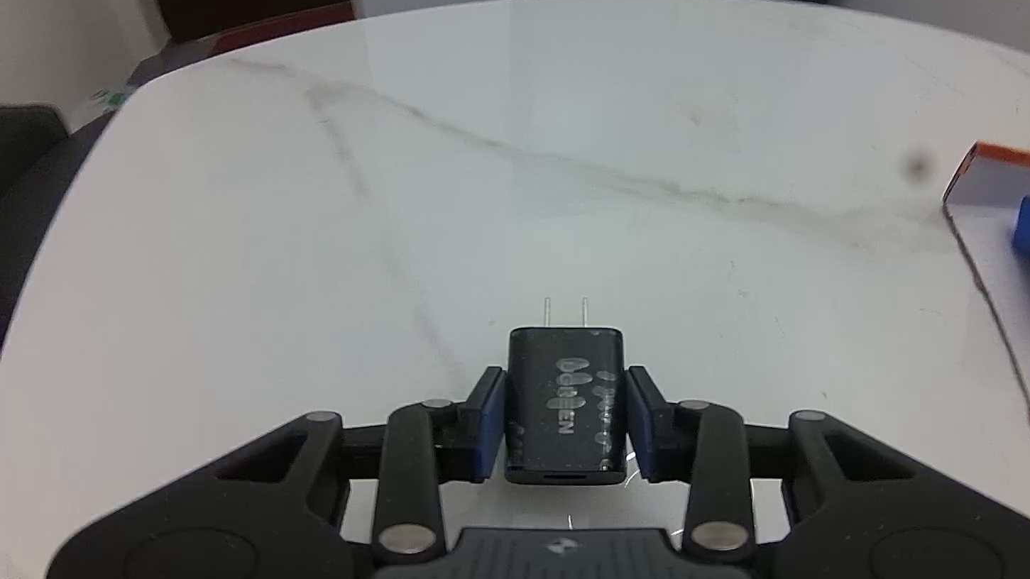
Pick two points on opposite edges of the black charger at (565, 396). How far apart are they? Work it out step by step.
True size ≈ 4.4 cm
Opposite edges: (565, 327), (565, 484)
Apparent size = 484 - 327 = 157 px
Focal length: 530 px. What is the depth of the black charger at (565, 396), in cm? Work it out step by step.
Distance from the camera = focal length × true size / apparent size = 530 × 4.4 / 157 = 14.9 cm
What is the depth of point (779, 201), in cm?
25.4
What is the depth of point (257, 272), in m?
0.21
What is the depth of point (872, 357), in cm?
20.2
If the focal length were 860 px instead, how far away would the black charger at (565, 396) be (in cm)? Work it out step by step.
Distance from the camera = focal length × true size / apparent size = 860 × 4.4 / 157 = 24.1 cm
